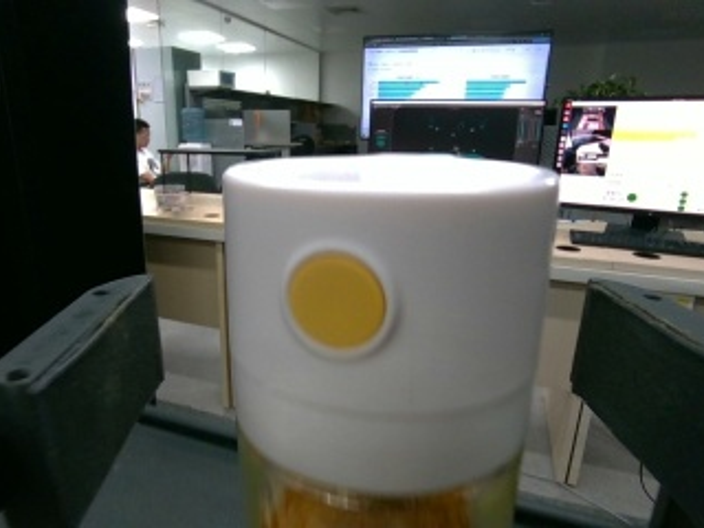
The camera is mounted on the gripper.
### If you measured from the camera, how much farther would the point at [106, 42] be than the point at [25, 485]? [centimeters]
104.1 cm

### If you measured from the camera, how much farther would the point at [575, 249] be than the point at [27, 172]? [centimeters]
33.7 cm

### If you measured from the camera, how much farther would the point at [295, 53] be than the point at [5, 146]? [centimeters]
406.6 cm

